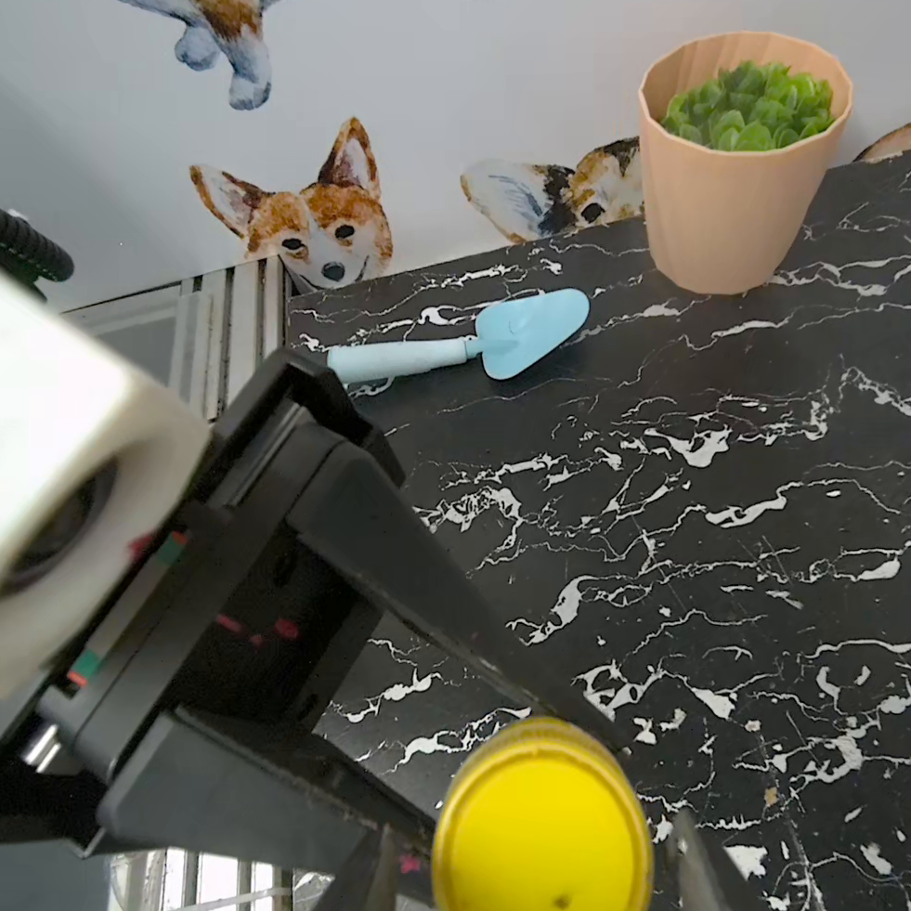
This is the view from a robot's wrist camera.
If the gripper's fingertips can go 30 centimetres, is the green succulent at x=747, y=107 too far away to reach in a straight line? Reply YES or NO. YES.
Spatially speaking, is the peach ribbed pot at x=742, y=232 on the right-hand side of the gripper? Reply YES or NO. YES.
Should the gripper move up or down in the image if it needs to get away from the peach ribbed pot at x=742, y=232? Down.
